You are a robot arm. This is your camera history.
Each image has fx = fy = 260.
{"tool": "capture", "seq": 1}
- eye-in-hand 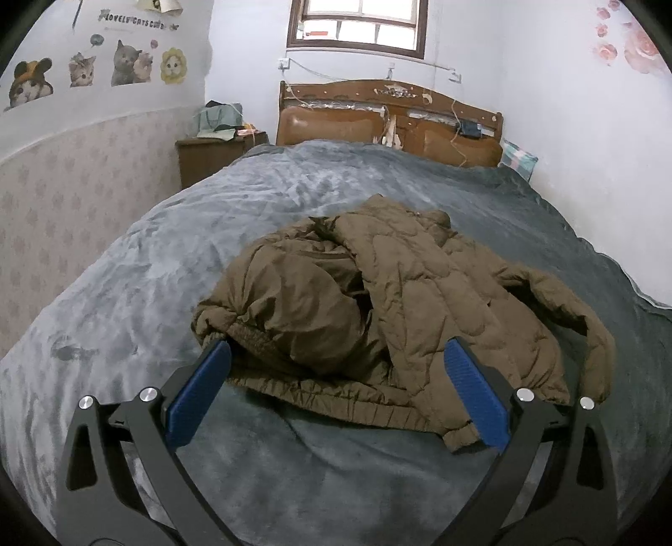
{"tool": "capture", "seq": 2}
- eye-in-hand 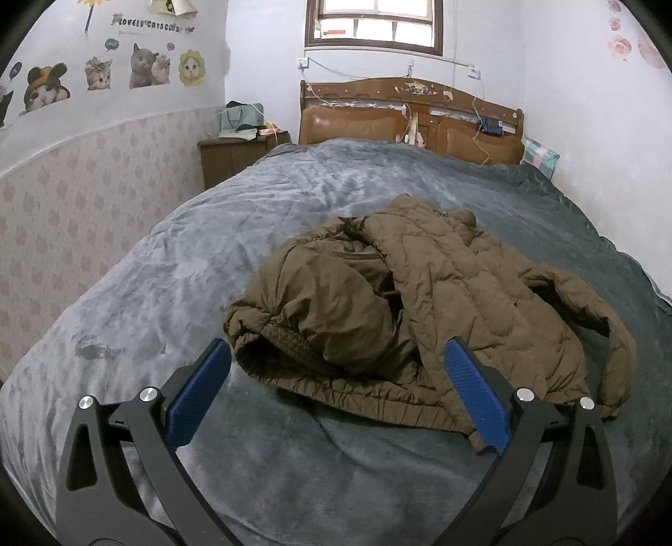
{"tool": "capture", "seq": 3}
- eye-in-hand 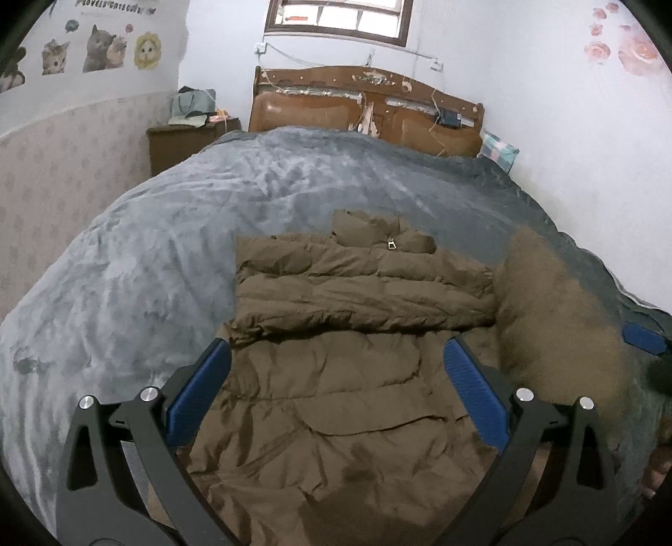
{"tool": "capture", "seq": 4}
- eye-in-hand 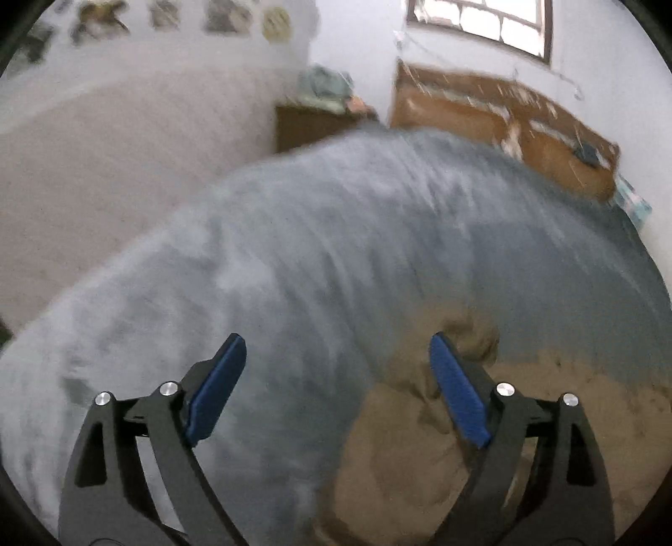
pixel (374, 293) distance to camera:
0.31 m.
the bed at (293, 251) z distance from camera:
0.36 m.
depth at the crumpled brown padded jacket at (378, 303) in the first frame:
0.29 m.
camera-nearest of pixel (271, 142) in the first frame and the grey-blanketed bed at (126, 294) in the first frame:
The grey-blanketed bed at (126, 294) in the first frame.
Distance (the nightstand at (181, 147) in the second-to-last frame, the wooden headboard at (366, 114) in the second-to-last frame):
1.25 m.
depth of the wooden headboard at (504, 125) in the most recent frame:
1.12 m.
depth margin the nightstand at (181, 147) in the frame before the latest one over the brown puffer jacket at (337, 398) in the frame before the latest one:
1.15 m.
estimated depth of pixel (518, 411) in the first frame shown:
0.06 m.
